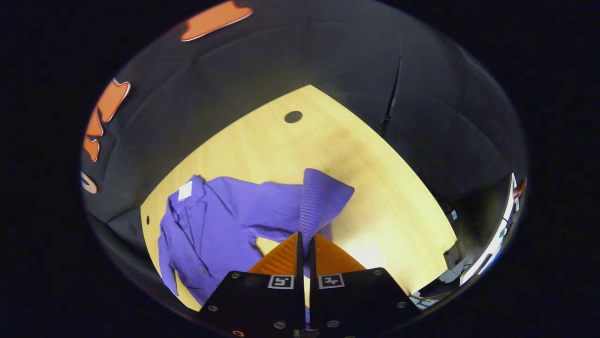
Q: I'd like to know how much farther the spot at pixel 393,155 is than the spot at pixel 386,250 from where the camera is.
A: Around 3.2 in.
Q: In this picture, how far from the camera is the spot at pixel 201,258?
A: Around 11.1 in.
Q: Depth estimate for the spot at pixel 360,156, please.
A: Around 12.5 in.
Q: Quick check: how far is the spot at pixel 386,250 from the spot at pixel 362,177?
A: Around 7.1 in.
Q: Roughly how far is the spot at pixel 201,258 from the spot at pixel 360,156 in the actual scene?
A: Around 20.3 in.
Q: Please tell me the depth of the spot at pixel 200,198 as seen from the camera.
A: Around 14.0 in.
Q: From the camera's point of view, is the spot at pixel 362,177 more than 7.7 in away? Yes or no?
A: Yes.
